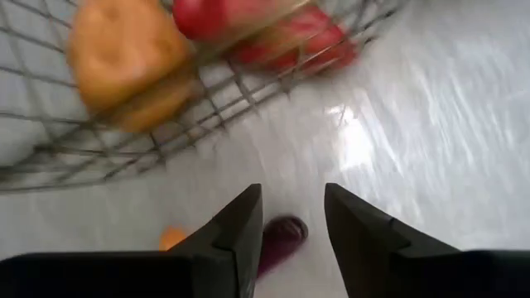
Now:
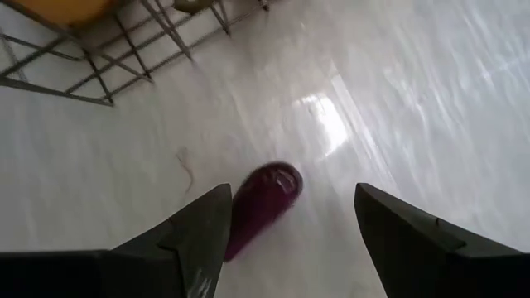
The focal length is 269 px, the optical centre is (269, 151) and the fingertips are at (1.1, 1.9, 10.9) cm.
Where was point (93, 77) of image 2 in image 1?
[153, 150]
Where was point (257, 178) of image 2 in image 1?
[272, 230]
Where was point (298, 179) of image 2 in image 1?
[304, 229]
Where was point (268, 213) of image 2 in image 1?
[281, 254]
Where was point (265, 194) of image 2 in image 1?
[279, 241]
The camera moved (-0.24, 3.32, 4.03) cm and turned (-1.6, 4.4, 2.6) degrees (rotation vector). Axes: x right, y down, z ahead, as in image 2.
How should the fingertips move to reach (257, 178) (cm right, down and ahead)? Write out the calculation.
Match in image 1: (272, 230)
Lens distortion: small
Without the rotation = (272, 230) rotated by (1.6, -4.4, -2.6) degrees = (255, 222)
Disparity in y = 222 - 178 = 44 px
Pixels from centre = 222 - 151 = 71 px
Depth = (focal length * move down - pixels from centre * move ahead) / disparity = (269 * 3.32 - 71 * 4.03) / 44 = (893.08 - 286.13) / 44 = 606.95 / 44 = 13.8 cm
Right of the camera = (x - centre x) * depth / focal length = (257 - 269) * 13.8 / 269 = -0.6 cm
Down from the camera = (y - centre y) * depth / focal length = (178 - 151) * 13.8 / 269 = 1.4 cm
From the fingertips = (right, down, depth) - fingertips = (-0.6, 1.4, 13.8) - (1.1, 1.9, 10.9) = (-1.7, -0.5, 2.9) cm
Is that point where the fingertips would close? no
